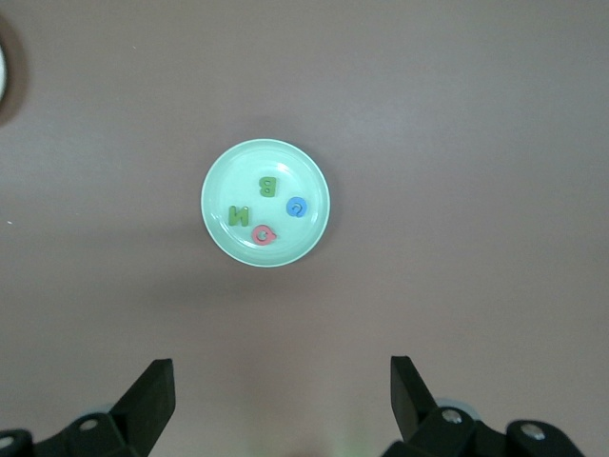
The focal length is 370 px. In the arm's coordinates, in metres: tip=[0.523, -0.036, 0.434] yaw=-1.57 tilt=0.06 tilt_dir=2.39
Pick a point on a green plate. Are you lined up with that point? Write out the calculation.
Green plate: pixel (265, 195)
Where the gripper would land: (307, 224)
Error right in the picture ≈ -0.068 m
Error up in the picture ≈ 0.047 m
Picture right, in the arm's axes = (cos(yaw), sin(yaw)) = (cos(-1.57), sin(-1.57)) = (0.001, -1.000)
Picture up, in the arm's axes = (-sin(yaw), cos(yaw)) = (1.000, 0.001)
Move = error right × picture right + error up × picture up = -0.068 × (0.001, -1.000) + 0.047 × (1.000, 0.001) = (0.047, 0.068) m
New position = tip + move = (0.523, -0.036) + (0.047, 0.068) = (0.570, 0.032) m
Length of the move = √(0.047² + 0.068²) = 0.083 m
Lined up (within 0.02 m)? 0.083 ≥ 0.02, so no
